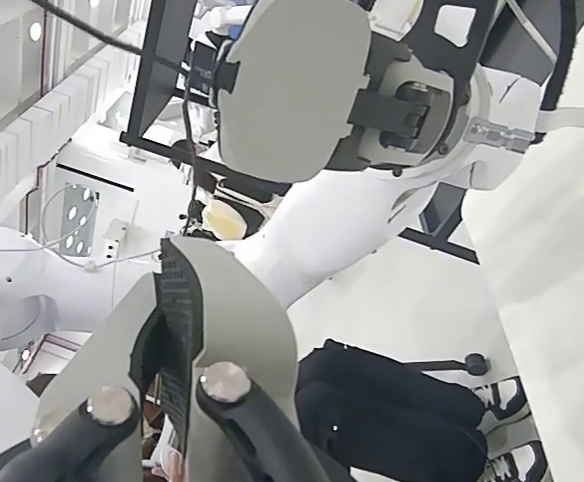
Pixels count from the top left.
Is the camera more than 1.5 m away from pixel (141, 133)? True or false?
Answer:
false
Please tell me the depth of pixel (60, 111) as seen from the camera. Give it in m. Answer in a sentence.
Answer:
Pixel (60, 111) is at a depth of 4.61 m.
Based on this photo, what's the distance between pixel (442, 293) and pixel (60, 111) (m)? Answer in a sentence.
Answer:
The distance separating pixel (442, 293) and pixel (60, 111) is roughly 4.36 m.
